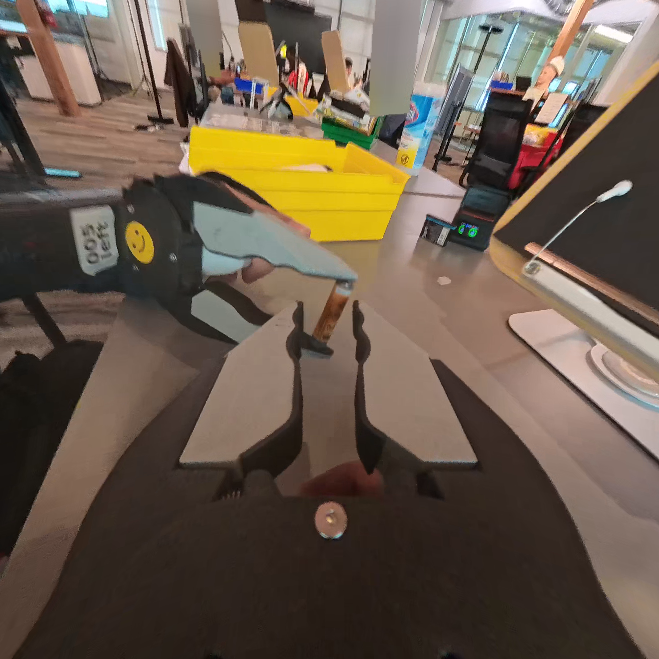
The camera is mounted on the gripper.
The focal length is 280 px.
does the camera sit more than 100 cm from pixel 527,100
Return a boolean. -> true
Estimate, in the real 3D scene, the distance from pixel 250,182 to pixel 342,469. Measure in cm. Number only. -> 32.7
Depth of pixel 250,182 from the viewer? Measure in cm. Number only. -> 33.5
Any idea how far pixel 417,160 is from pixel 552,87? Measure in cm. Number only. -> 625.3
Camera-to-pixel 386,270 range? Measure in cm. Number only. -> 40.0
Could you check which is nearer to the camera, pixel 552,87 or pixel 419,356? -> pixel 419,356
